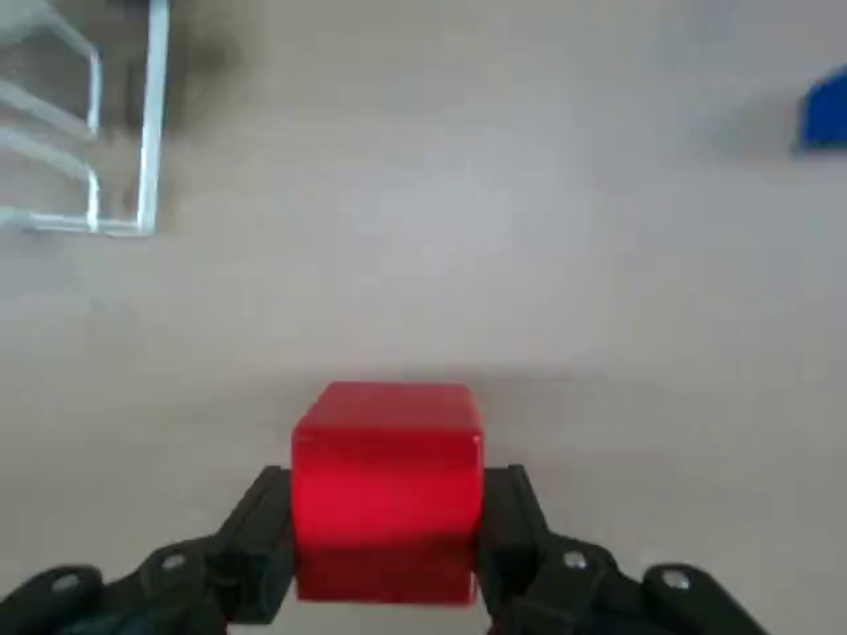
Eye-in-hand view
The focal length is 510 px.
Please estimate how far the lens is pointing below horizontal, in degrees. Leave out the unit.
87

